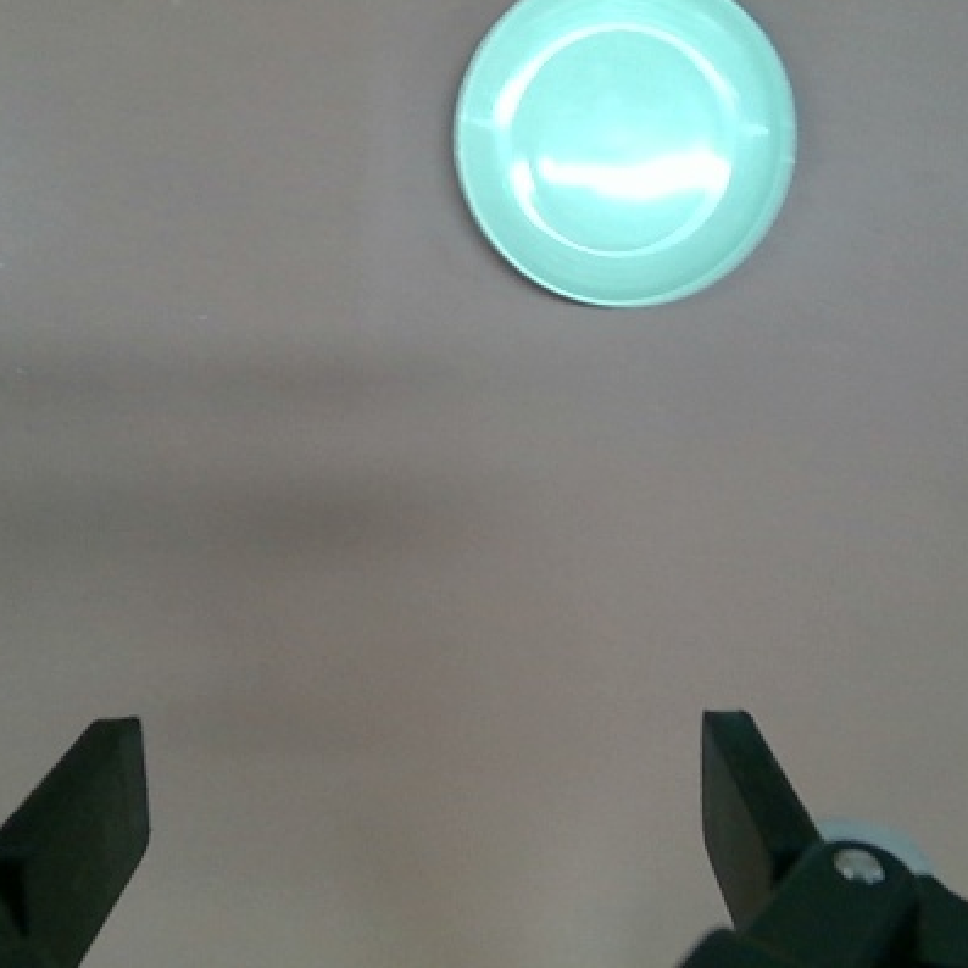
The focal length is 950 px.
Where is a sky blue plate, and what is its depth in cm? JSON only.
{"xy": [622, 125], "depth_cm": 56.7}
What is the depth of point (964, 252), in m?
0.58
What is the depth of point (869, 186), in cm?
57.7
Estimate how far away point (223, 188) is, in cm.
57.5
